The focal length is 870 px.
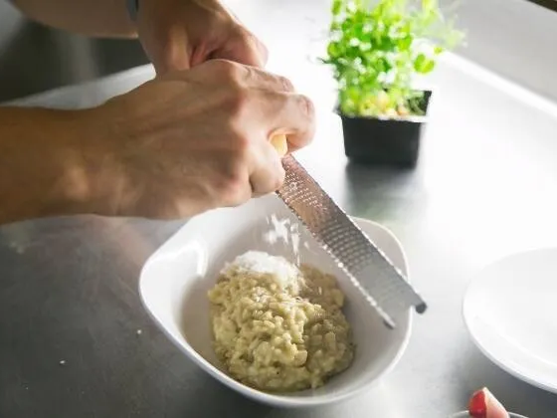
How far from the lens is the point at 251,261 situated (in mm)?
764

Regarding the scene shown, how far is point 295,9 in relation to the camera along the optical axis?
1.28 m

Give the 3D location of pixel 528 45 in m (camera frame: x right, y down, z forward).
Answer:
(0.31, -0.20, 1.08)

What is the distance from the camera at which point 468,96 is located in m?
1.08

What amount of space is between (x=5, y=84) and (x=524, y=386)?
1007 mm

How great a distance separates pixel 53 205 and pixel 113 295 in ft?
0.66

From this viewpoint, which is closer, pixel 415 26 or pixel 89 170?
pixel 89 170

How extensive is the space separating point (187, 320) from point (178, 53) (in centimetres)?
25

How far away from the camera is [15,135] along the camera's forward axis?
2.04 feet

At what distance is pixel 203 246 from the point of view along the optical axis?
80cm

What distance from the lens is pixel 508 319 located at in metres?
0.74

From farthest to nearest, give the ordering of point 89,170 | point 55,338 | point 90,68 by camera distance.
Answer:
1. point 90,68
2. point 55,338
3. point 89,170

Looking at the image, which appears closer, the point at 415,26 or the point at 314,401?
the point at 314,401

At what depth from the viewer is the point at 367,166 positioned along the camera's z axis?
3.15ft

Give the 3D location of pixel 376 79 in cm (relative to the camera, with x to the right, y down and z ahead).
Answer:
(10, -13, 89)

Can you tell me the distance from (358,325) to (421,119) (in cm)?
26

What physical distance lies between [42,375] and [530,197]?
523 mm

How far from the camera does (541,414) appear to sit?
2.22 feet

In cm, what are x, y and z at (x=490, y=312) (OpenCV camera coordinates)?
(18, 9, 74)

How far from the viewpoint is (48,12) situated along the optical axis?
1217 millimetres

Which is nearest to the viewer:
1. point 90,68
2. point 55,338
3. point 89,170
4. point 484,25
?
point 89,170

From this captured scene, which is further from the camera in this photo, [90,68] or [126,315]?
[90,68]

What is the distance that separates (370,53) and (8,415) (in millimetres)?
488
